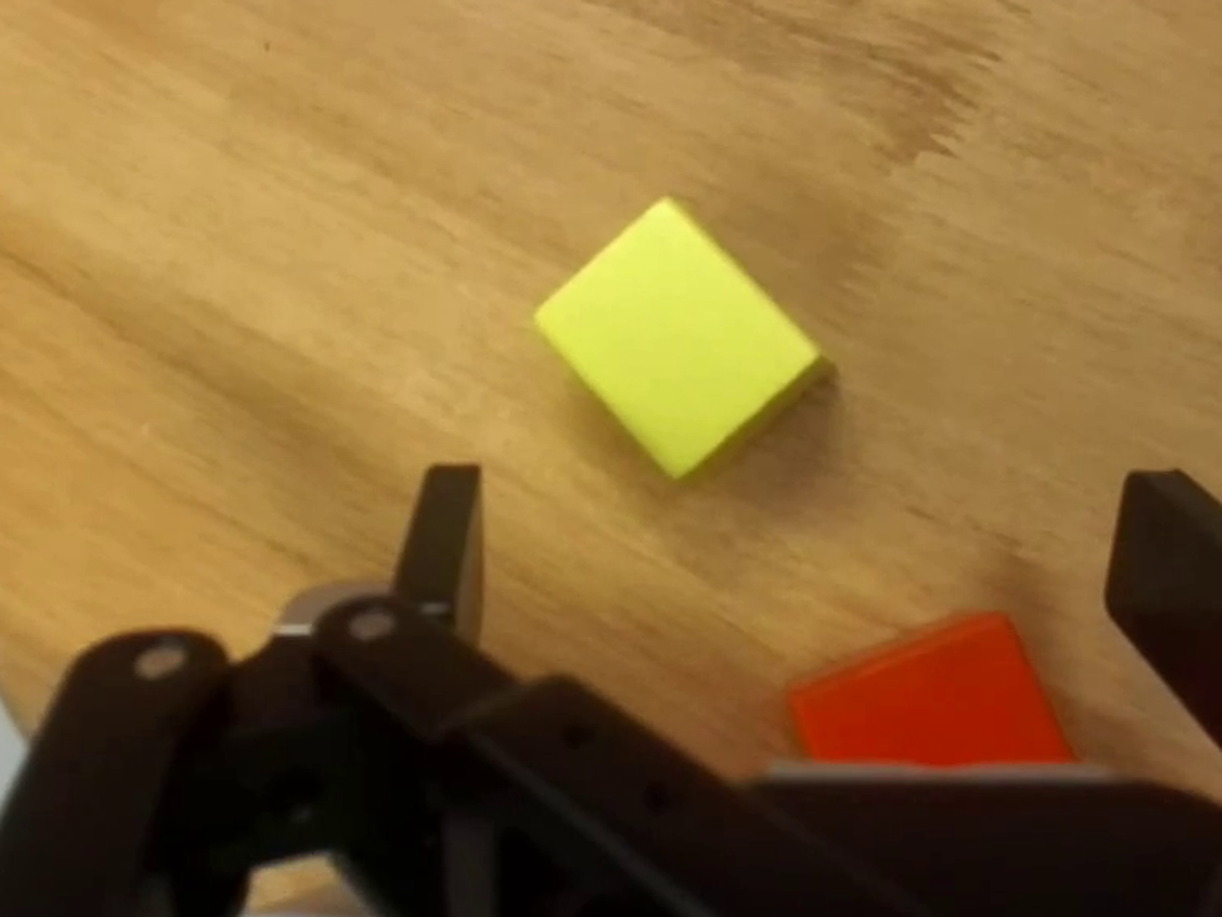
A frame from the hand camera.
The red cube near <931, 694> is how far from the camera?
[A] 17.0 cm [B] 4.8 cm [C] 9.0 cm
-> [A] 17.0 cm
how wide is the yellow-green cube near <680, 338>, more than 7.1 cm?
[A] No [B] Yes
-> [A] No
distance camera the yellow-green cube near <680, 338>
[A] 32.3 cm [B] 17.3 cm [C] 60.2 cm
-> [B] 17.3 cm
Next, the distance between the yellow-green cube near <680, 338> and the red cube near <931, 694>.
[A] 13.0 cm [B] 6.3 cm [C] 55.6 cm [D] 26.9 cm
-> [B] 6.3 cm
